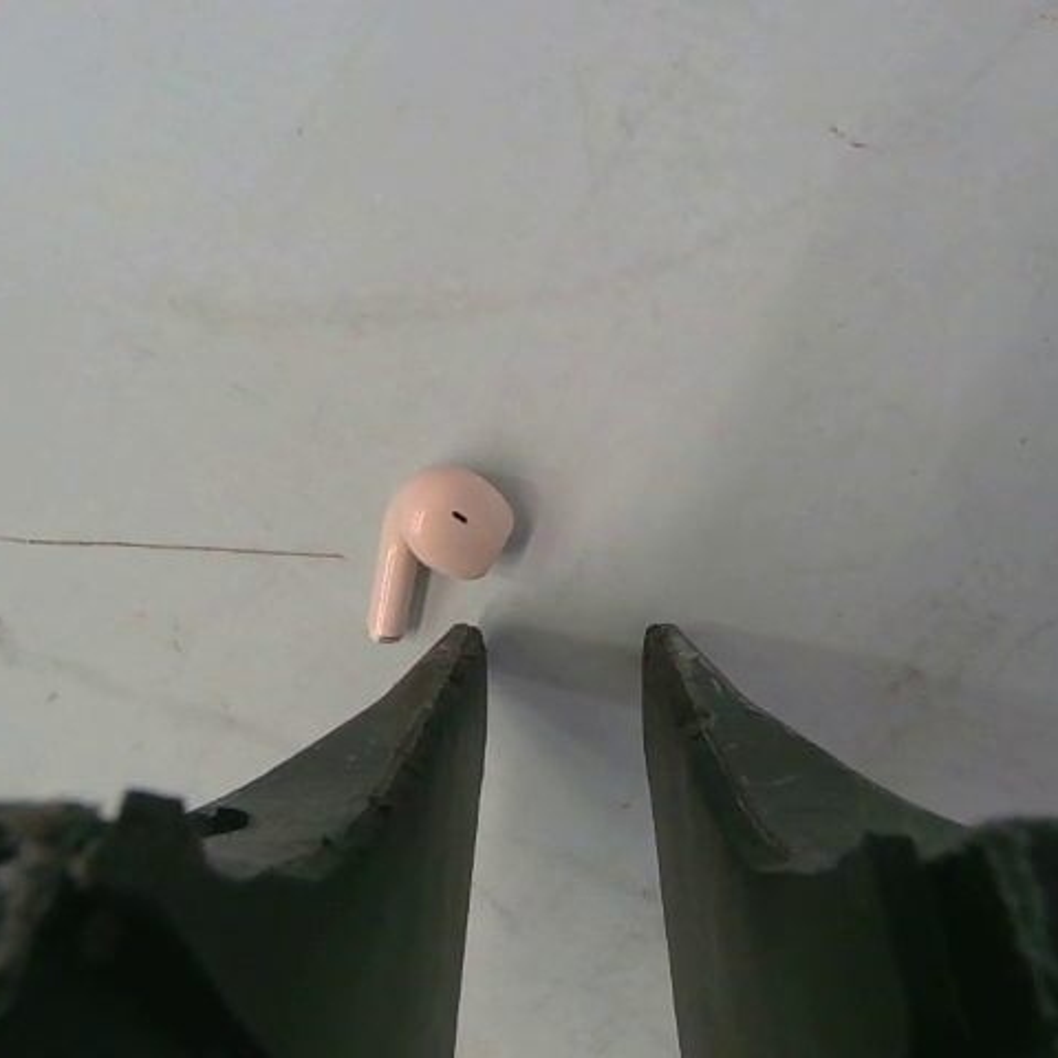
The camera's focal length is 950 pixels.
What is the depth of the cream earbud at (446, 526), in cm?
15.2
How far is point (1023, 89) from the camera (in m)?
0.127
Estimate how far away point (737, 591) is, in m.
0.148
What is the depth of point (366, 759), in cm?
9.1
